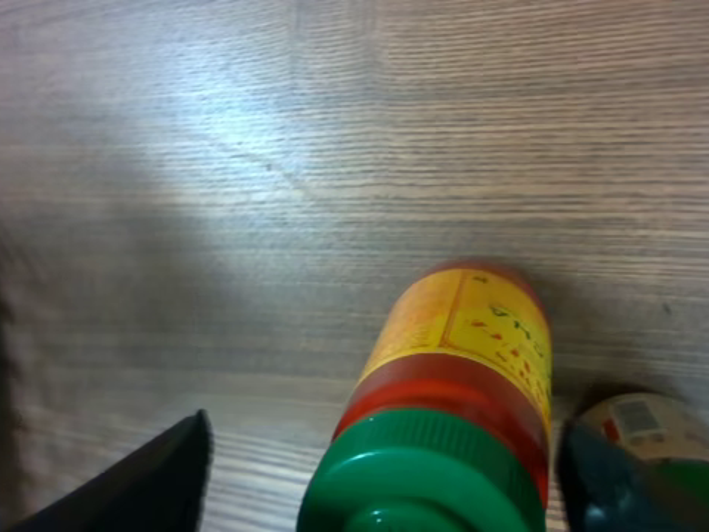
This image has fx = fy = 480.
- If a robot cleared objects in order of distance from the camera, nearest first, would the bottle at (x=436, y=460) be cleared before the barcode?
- yes
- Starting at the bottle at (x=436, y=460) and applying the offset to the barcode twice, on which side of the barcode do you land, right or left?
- right
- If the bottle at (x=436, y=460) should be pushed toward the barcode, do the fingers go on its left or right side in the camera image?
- left
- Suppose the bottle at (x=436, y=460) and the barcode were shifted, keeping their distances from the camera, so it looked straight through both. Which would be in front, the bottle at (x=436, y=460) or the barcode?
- the bottle
